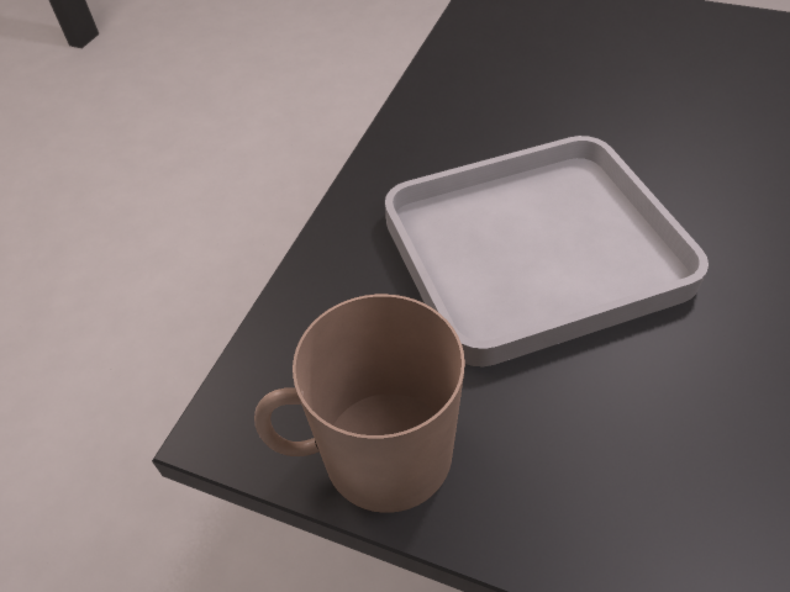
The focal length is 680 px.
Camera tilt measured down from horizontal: 51 degrees
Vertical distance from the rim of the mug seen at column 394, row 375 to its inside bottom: 4in
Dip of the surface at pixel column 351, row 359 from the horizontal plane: 88 degrees
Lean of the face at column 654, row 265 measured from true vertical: 90 degrees
